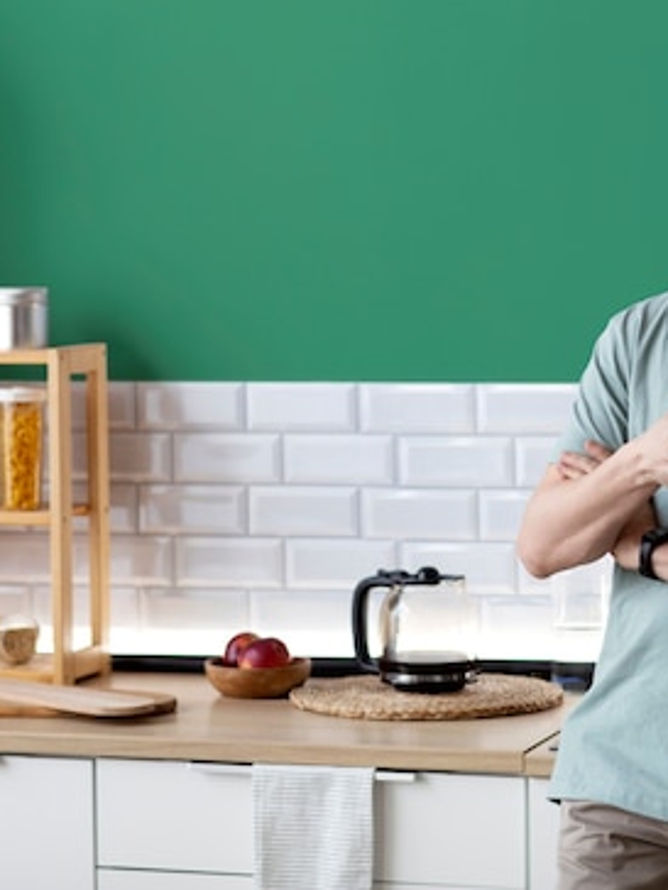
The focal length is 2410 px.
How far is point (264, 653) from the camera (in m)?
4.26
